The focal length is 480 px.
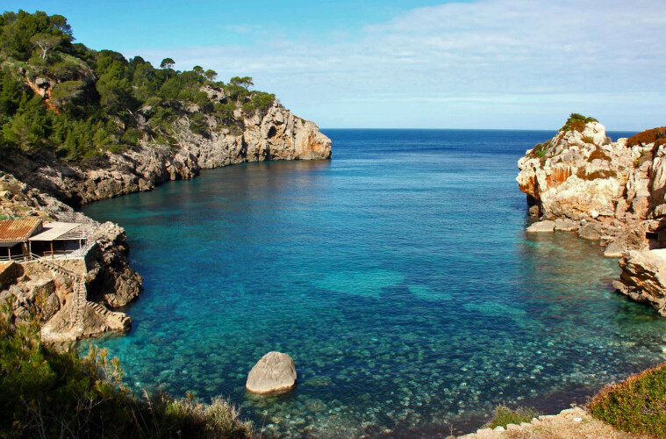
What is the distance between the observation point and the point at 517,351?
98.6 ft

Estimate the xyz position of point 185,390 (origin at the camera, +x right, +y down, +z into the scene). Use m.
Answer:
(-7.97, 9.23, 25.95)

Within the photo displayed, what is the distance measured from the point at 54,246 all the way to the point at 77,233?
1.83 m

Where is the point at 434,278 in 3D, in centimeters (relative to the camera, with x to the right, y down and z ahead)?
(907, 528, 4275)

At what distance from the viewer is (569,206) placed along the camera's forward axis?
6181 cm

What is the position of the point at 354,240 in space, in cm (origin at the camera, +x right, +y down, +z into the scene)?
(257, 242, 5625)

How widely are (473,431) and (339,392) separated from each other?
7.10 meters

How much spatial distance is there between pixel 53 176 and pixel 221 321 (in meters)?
55.0

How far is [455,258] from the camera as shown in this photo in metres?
48.6

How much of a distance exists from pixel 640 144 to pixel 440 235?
1143 inches

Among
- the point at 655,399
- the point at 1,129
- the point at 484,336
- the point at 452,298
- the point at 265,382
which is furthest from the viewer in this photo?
the point at 1,129

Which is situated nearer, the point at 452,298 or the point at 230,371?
the point at 230,371

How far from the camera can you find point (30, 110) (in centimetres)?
7925

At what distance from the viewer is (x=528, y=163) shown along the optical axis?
225ft

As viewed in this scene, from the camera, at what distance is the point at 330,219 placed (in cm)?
6781

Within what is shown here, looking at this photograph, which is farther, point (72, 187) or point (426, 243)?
point (72, 187)

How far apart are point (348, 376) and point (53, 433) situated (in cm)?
1684

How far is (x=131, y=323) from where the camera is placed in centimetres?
3384

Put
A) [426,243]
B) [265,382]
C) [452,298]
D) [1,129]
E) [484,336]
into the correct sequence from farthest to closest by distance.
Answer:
[1,129]
[426,243]
[452,298]
[484,336]
[265,382]

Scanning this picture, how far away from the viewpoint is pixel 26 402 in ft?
44.1

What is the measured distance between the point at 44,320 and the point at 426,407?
24.4 m

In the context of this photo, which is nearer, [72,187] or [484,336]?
[484,336]

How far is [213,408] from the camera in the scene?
67.1ft
